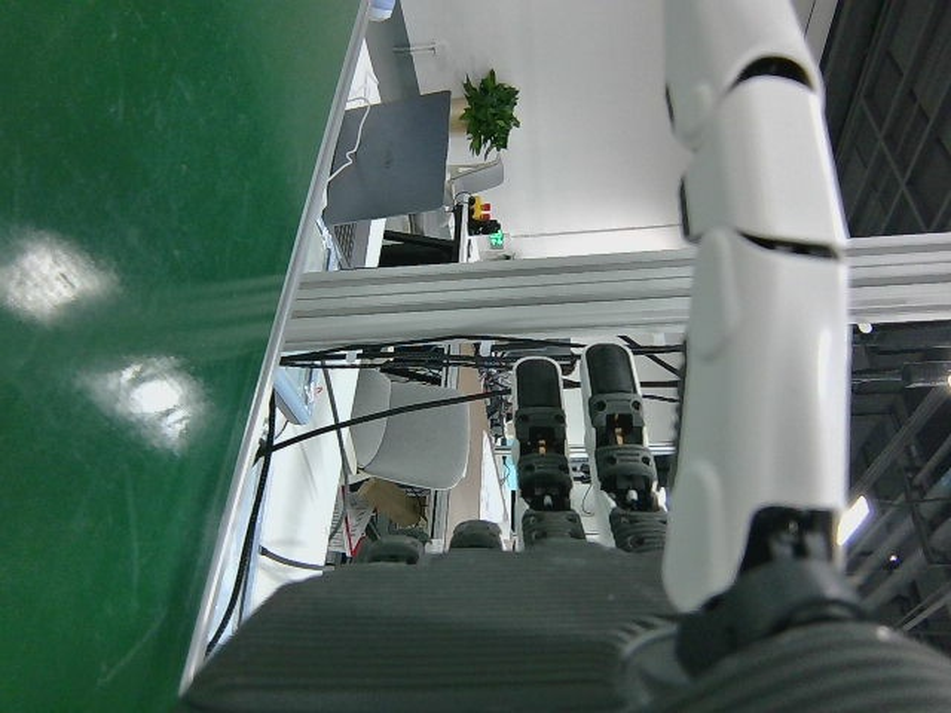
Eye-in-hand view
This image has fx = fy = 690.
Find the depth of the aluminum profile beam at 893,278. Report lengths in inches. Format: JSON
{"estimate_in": 18.7}

